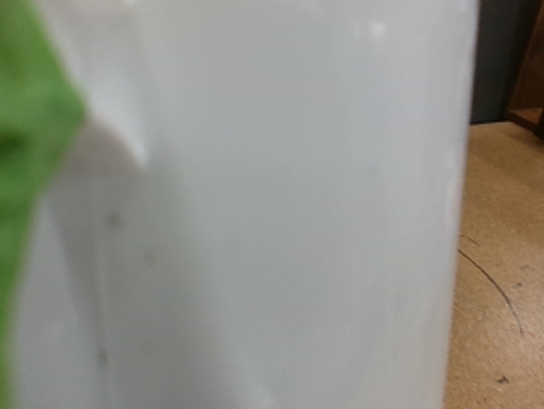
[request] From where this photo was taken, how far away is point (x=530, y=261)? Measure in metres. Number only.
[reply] 0.484
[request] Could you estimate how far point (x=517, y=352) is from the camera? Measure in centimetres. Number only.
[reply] 38.1
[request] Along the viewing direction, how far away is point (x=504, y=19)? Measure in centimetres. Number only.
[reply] 75.8
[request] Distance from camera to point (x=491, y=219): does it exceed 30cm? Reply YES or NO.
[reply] YES
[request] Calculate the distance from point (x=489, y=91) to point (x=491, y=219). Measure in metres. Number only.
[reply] 0.328
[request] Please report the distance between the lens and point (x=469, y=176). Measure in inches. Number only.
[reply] 24.9
